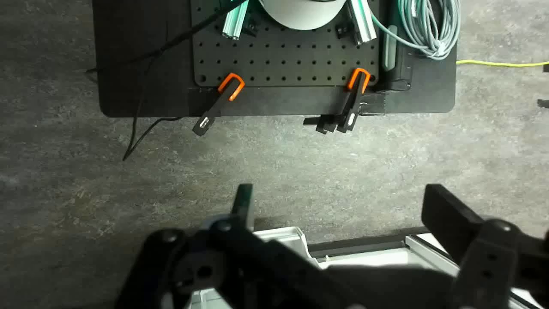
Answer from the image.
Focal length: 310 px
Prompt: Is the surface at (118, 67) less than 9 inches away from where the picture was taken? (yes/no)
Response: no

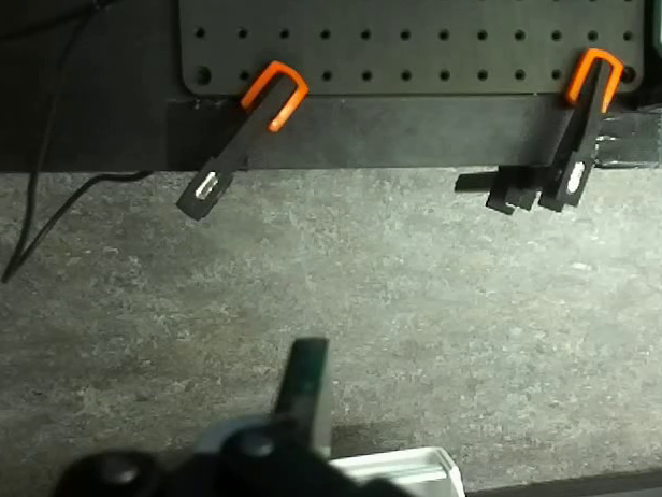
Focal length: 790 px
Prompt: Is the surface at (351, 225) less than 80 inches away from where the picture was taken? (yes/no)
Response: yes

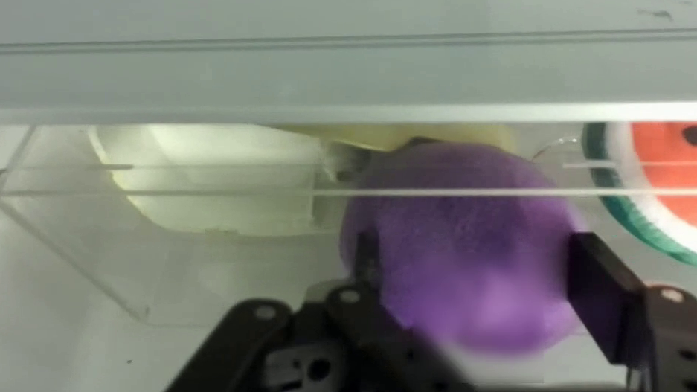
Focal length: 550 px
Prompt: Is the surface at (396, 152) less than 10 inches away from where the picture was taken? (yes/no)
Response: yes

